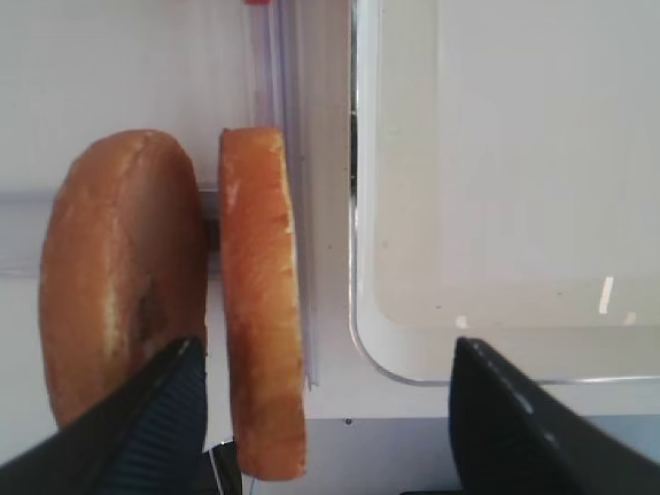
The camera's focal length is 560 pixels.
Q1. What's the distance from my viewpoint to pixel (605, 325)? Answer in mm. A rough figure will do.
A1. About 231 mm.

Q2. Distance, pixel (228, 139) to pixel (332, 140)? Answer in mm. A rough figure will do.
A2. About 65 mm.

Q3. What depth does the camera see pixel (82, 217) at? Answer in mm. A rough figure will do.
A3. About 121 mm.

